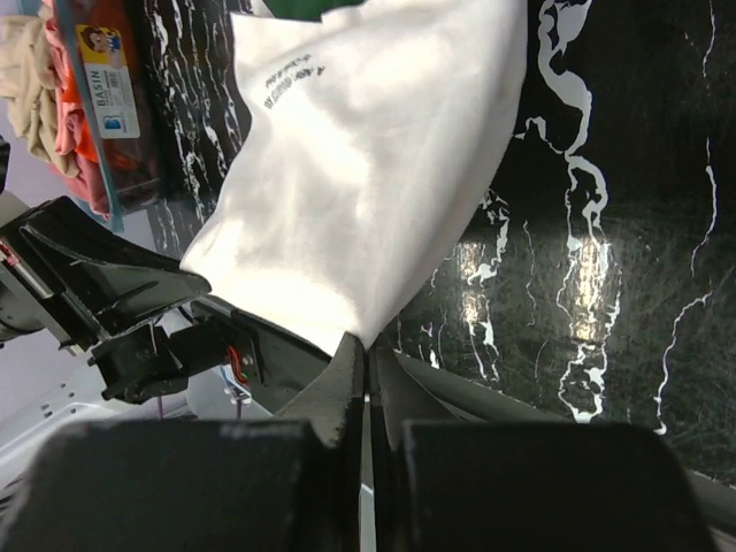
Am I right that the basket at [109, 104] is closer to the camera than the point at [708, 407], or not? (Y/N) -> N.
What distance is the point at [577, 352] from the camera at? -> 23.3 cm.
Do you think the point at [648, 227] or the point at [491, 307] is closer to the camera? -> The point at [648, 227].
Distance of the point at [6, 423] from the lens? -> 49.0 cm.
